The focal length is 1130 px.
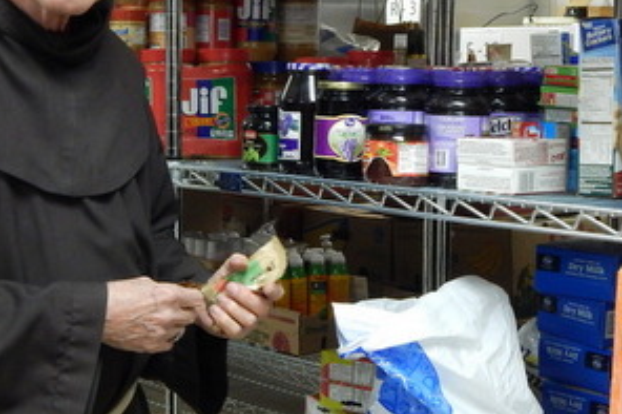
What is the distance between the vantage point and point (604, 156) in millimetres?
1553

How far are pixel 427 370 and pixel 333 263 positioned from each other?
3.30 ft

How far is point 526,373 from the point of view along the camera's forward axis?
1.86m

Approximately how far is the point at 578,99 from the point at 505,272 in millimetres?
1083

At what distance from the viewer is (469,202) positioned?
160 centimetres

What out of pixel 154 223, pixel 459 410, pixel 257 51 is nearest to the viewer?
pixel 459 410

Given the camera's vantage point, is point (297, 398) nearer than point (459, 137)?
No

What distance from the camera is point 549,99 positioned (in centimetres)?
171

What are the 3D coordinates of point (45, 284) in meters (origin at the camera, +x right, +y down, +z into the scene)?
(-0.38, 0.11, 1.60)

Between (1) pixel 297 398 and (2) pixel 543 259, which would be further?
(1) pixel 297 398

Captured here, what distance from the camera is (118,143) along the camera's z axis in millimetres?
1714

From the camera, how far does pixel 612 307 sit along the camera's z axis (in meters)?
1.77

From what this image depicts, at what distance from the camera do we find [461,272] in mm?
2513

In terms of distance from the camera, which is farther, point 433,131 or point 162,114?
point 162,114

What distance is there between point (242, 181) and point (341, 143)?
0.27 m

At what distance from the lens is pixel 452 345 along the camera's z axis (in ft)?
5.39

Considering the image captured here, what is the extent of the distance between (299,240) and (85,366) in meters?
1.34

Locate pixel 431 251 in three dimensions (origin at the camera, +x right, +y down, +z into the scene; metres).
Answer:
(0.25, 0.09, 2.35)

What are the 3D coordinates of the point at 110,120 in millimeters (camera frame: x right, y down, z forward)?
(-306, -132, 1715)

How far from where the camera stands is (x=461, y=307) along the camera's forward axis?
1.68 m

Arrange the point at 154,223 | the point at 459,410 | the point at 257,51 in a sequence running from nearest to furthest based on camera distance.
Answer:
1. the point at 459,410
2. the point at 154,223
3. the point at 257,51

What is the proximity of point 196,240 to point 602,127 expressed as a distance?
1350 millimetres

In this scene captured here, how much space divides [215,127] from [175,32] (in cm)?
24
